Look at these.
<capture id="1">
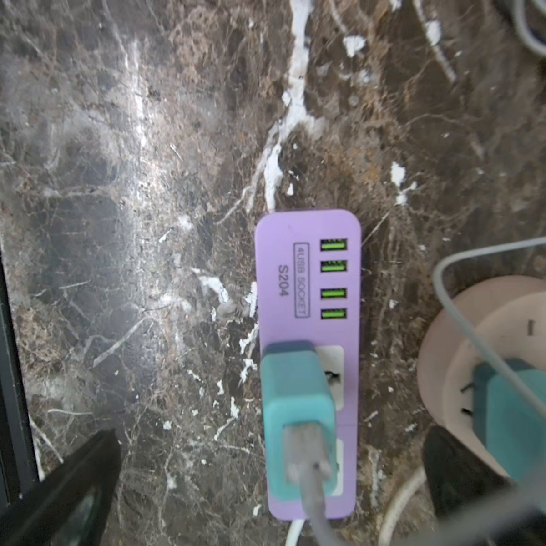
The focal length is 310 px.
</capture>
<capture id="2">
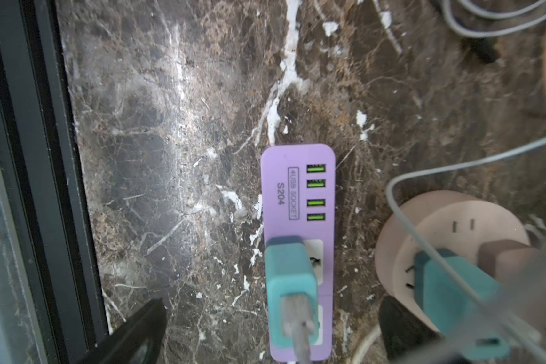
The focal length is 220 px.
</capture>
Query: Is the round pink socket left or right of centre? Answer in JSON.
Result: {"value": "right"}
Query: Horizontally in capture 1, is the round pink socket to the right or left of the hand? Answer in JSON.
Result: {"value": "right"}
